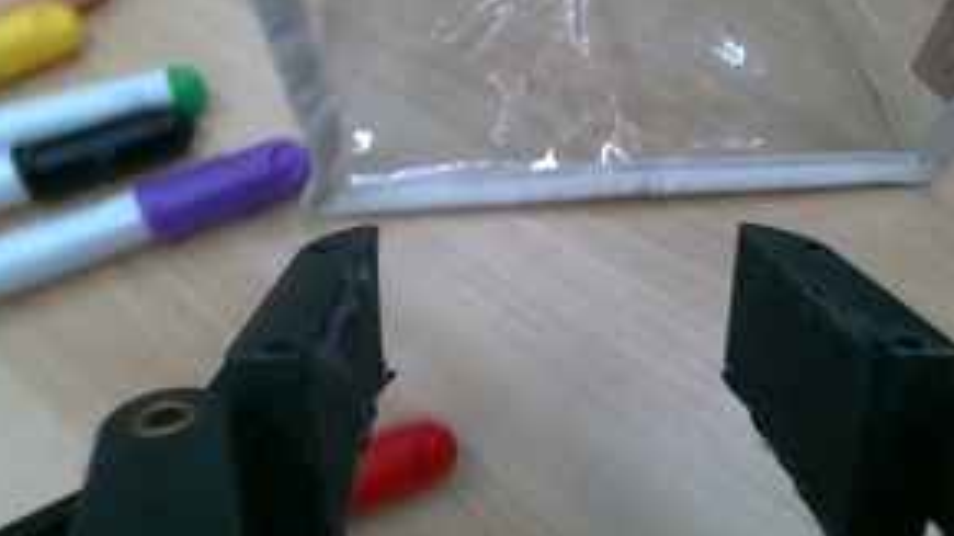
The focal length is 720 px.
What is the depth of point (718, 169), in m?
0.232
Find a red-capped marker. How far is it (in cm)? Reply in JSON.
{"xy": [412, 455], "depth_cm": 16.3}
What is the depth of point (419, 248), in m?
0.206
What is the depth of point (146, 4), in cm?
24.6
